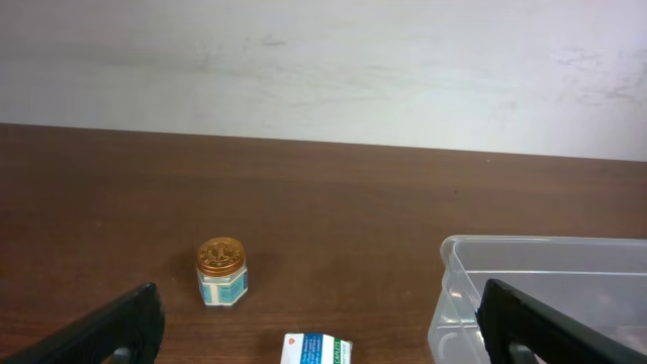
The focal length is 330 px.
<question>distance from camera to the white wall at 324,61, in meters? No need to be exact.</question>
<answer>0.57 m</answer>
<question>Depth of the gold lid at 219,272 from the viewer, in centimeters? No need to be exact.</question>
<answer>27 cm</answer>
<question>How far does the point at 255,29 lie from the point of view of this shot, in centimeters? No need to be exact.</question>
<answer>54 cm</answer>
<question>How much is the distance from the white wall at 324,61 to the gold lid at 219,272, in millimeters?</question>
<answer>422 mm</answer>
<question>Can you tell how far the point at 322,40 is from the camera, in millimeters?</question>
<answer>552 mm</answer>
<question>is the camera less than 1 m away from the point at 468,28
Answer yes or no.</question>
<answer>Yes</answer>
